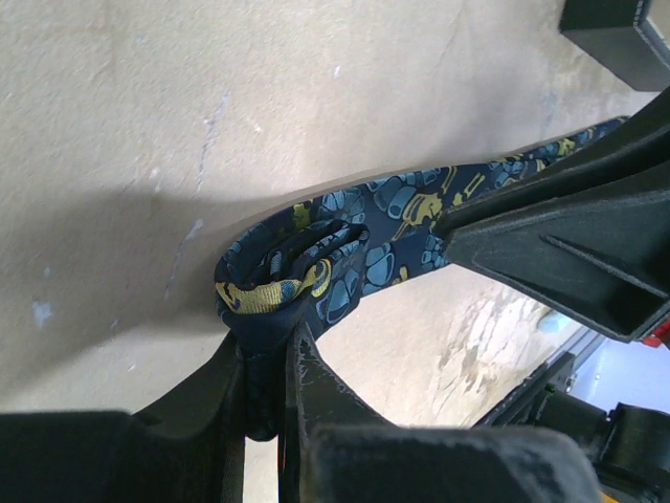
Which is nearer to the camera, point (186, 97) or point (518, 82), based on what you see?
point (186, 97)

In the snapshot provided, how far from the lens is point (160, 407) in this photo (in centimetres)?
7.8

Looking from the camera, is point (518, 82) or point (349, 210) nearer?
point (349, 210)

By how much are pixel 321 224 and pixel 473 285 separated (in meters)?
0.191

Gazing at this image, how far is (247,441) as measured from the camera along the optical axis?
0.088 metres

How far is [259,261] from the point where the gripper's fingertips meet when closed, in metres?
0.031

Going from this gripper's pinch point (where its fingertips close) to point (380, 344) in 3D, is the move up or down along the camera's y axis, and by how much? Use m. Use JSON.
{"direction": "down", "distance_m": 0.028}

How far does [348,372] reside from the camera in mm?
249

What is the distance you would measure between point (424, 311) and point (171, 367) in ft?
0.577

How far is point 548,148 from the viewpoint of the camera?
349 mm

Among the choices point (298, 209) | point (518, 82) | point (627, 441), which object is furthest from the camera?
point (627, 441)

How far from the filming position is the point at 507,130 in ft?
1.004

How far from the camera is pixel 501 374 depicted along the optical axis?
0.439 m

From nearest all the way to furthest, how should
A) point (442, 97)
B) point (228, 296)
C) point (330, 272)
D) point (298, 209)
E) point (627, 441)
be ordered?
point (228, 296), point (330, 272), point (298, 209), point (442, 97), point (627, 441)

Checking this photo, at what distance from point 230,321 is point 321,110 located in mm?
101

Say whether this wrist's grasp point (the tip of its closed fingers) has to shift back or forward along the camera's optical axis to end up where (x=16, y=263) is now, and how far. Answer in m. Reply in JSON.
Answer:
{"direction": "back", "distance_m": 0.031}

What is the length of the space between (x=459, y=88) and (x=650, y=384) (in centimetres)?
67.4

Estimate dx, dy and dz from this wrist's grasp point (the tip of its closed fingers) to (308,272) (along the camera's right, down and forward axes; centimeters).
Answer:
(1.1, -1.9, 0.0)

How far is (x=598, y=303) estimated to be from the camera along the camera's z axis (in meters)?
0.187

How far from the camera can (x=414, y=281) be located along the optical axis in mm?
272

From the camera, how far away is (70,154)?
0.119 meters

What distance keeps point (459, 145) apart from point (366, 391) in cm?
15.4

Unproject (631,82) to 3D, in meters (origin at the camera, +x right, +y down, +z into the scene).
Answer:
(0.279, -0.160, 0.447)

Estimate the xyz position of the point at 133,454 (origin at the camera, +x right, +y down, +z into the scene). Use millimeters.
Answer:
(-17, 17, 37)

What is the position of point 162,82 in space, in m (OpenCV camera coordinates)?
(-0.052, -0.051, 0.133)

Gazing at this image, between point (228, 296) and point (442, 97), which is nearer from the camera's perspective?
point (228, 296)

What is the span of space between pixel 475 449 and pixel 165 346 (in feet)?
0.479
